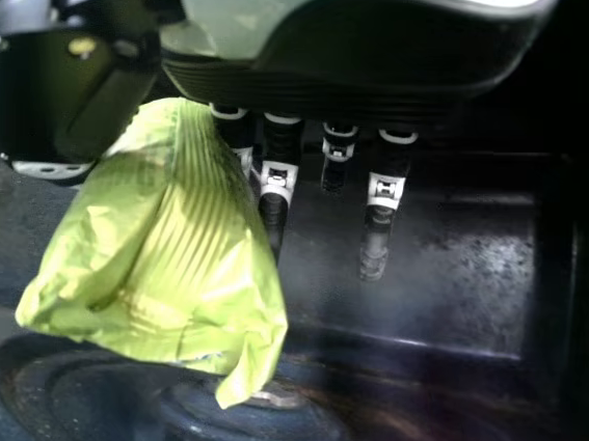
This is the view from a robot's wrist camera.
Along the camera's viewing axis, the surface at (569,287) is 8.7 inches out.
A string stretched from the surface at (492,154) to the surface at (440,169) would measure 1.8 inches.
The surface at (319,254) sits 13.3 inches from the camera.
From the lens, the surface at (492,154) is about 11.0 inches away.
